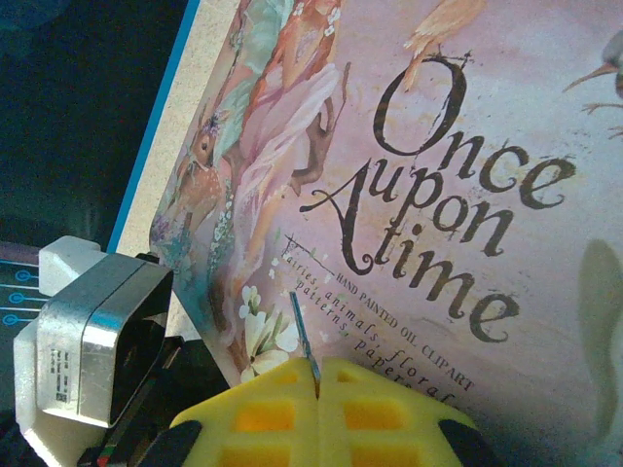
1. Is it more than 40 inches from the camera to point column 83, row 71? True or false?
false
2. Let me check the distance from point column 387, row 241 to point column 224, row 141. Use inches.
4.1 inches
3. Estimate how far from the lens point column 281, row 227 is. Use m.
0.129 metres
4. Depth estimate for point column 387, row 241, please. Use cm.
9.7 centimetres
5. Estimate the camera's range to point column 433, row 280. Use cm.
8.6 centimetres
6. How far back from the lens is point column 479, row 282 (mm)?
79 millimetres
